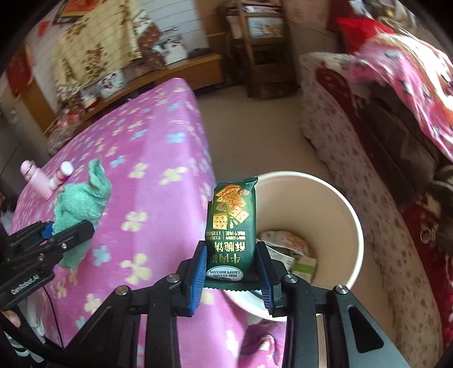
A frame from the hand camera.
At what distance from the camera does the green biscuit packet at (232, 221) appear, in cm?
11.8 centimetres or so.
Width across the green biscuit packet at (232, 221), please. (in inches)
About 1.3 inches across.
